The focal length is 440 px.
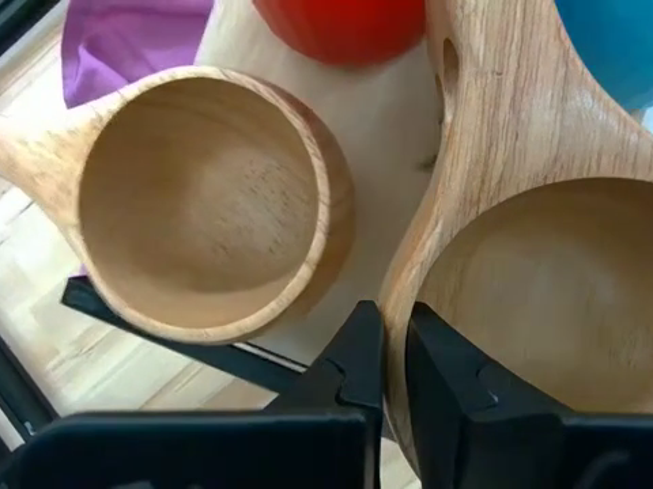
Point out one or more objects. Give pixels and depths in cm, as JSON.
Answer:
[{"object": "wooden mug", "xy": [574, 272], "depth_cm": 12.9}]

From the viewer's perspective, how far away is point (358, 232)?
185 mm

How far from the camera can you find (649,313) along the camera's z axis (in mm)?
118

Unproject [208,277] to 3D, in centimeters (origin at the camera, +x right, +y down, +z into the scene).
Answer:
(-4.8, 1.4, 18.6)

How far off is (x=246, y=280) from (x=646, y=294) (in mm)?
143

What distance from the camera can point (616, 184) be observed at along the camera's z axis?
9.6 cm

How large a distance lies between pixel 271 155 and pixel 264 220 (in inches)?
1.08

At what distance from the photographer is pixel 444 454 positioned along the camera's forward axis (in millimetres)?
67

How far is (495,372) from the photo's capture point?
0.220ft

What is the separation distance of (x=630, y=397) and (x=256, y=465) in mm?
128

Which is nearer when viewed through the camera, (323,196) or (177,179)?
(323,196)

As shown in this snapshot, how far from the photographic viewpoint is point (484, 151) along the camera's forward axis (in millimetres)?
93

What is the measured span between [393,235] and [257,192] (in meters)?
0.060

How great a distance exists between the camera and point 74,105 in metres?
0.364

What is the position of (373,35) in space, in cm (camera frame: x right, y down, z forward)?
(1.7, -7.7, 16.1)

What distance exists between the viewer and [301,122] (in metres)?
0.135

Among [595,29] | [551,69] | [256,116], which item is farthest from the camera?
[256,116]

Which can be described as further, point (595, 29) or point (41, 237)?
point (41, 237)
